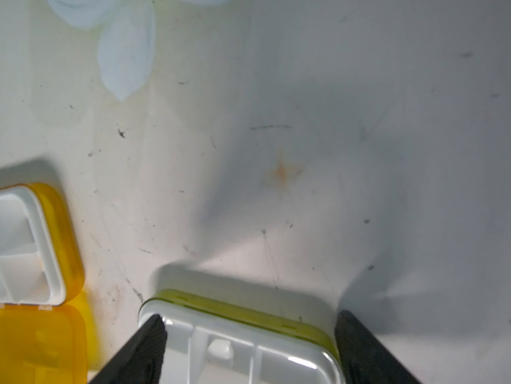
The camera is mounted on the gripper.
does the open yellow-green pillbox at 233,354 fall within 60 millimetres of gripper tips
yes
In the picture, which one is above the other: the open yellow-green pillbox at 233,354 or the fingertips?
the fingertips
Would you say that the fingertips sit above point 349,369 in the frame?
yes
